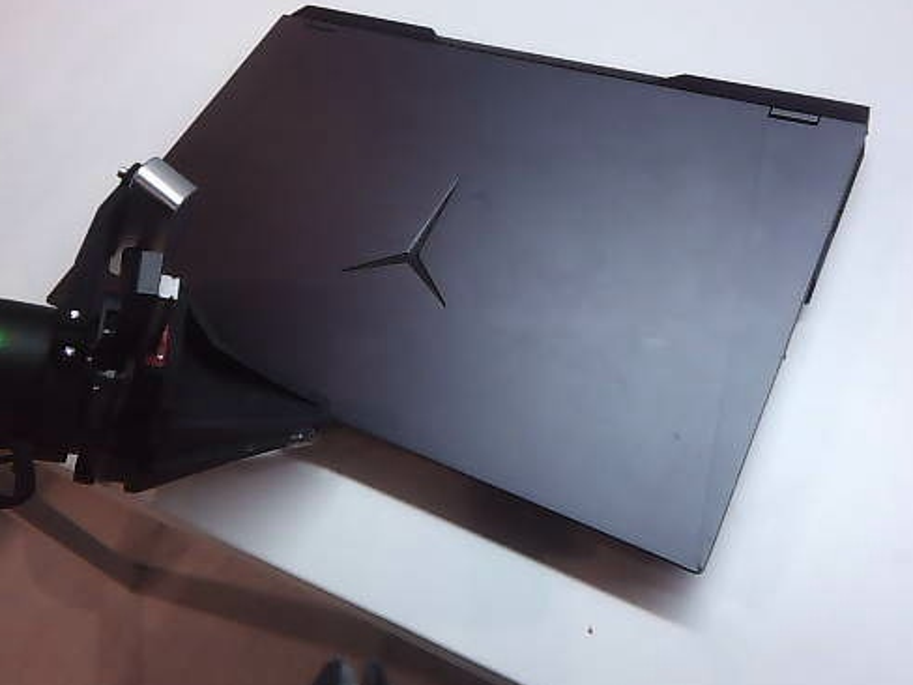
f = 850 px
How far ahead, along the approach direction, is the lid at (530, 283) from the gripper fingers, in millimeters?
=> That'd be 300 mm.
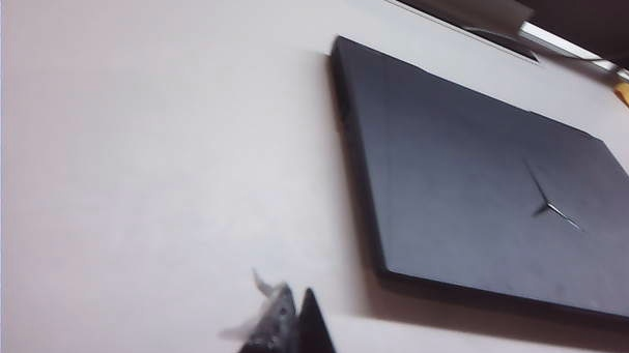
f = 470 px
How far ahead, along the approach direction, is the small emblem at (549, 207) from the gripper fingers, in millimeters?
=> That'd be 250 mm.
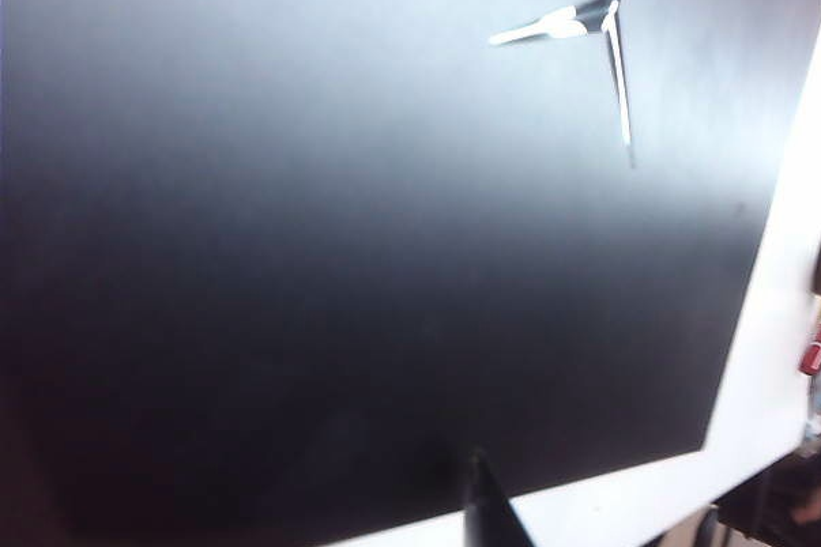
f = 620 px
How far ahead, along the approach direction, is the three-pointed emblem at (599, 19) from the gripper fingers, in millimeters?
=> That'd be 59 mm.
